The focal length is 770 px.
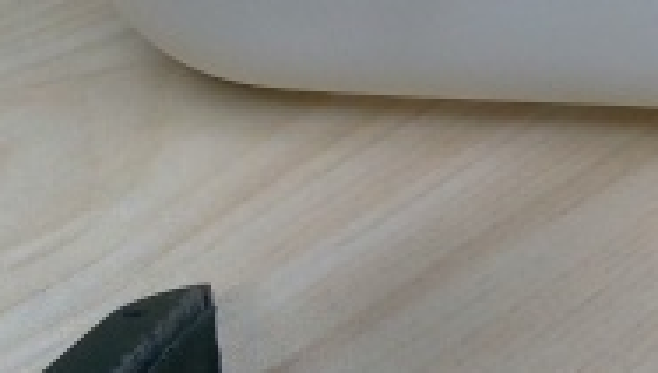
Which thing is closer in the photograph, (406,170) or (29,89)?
(406,170)

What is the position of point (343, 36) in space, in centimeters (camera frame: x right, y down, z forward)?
(0.3, -2.2, 11.7)

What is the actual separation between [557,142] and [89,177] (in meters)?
0.08

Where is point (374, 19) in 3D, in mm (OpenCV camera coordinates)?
(7, -24, 114)

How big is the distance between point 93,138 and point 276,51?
41mm

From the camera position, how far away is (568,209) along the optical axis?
0.400 ft

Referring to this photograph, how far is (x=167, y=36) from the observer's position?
130 mm

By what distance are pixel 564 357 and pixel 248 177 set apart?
0.200 ft

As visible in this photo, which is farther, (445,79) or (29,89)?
(29,89)

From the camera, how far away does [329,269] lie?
0.401 feet

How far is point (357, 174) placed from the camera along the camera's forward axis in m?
0.13

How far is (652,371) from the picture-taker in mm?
104

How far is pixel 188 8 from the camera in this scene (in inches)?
4.77

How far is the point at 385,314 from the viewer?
0.12 meters

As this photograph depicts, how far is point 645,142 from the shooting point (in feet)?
0.42

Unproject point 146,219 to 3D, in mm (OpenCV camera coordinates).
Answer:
(-29, 6, 133)

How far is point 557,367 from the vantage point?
0.11 metres

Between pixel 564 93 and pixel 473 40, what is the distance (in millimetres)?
18

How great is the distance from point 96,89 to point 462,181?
70mm

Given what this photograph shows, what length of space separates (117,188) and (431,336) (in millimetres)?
60
